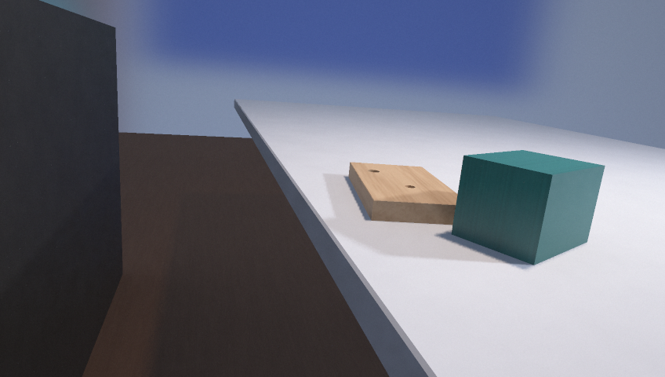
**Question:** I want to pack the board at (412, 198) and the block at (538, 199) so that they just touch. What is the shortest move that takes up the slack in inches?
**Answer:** 0.2 inches

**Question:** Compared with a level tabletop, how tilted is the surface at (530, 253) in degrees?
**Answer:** 90 degrees

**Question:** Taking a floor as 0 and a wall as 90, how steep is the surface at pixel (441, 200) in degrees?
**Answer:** 1 degree

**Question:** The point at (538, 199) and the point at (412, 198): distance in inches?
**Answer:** 4.2 inches

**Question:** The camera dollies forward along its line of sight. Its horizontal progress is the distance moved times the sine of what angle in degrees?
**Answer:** 76 degrees

